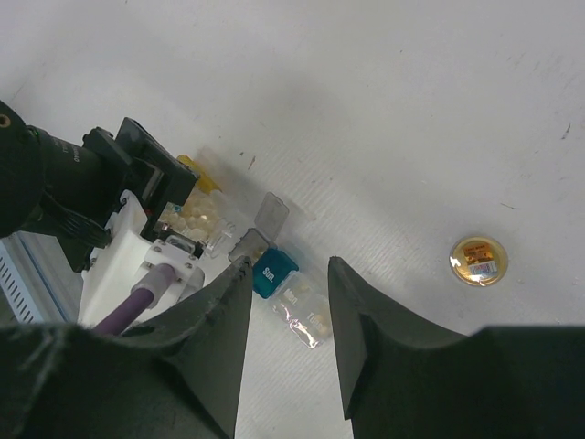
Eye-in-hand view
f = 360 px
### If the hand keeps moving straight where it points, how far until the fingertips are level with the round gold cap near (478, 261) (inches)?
~2.4 inches.

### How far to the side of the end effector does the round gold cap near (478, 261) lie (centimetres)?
13.7 centimetres to the right.

